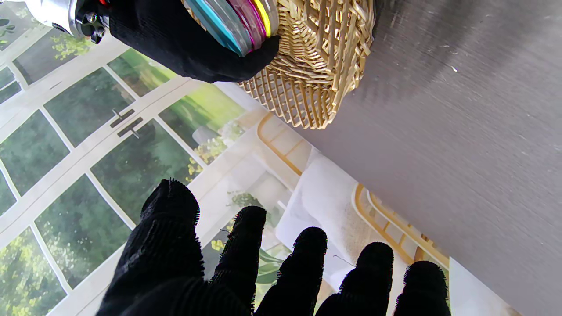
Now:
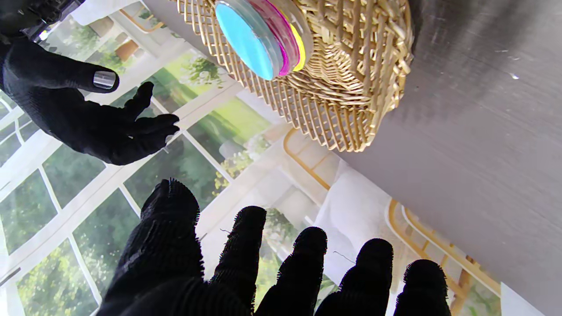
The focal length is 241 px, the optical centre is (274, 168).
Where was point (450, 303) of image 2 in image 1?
hidden
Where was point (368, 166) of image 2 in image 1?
[337, 153]
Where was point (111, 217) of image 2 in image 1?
[77, 204]
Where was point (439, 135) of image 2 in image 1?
[396, 122]
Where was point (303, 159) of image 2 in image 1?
[277, 146]
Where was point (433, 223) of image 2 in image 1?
[393, 205]
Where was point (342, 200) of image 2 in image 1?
[313, 185]
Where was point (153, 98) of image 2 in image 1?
[121, 80]
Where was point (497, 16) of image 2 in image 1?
[440, 14]
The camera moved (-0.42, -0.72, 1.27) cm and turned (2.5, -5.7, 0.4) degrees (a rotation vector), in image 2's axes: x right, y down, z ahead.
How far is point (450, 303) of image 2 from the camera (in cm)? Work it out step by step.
In image 1: hidden, so can't triangulate
Depth by eye ≈ 42.4 cm
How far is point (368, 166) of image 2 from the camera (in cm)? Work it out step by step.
In image 1: (337, 153)
Lens distortion: small
Without the rotation = (337, 153) rotated by (-2.5, 5.7, -0.4) degrees = (363, 163)
Shift in x = 363 - 368 = -5 px, too small to triangulate
Depth by eye ≈ 45.7 cm
